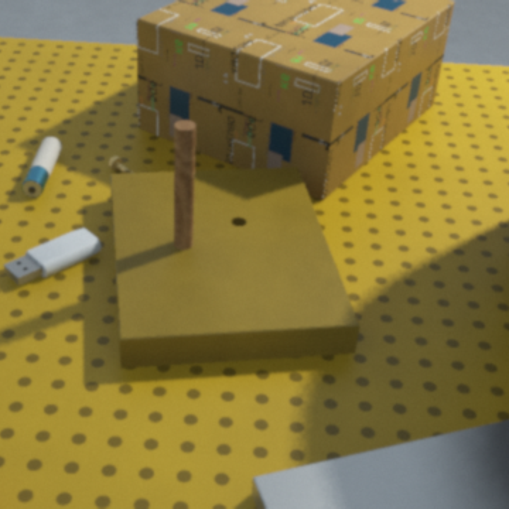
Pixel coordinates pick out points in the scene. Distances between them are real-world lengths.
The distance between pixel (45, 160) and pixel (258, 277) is 143 millimeters.
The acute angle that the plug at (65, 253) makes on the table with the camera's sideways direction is 44°.
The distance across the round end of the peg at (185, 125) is 8 millimeters.
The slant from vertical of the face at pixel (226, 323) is 90°.
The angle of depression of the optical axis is 37°.
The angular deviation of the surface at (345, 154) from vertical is 0°.
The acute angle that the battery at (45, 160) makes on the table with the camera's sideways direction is 88°.
